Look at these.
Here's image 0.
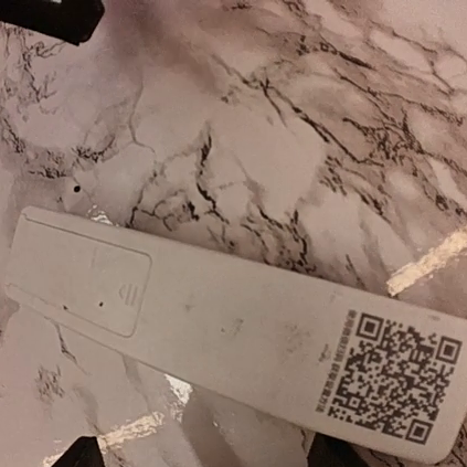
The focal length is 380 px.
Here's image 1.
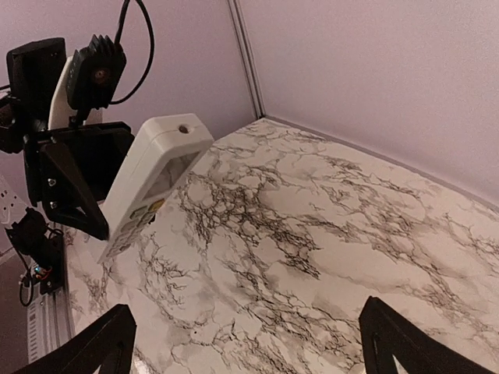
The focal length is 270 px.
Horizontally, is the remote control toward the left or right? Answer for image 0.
right
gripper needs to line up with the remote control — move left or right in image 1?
left
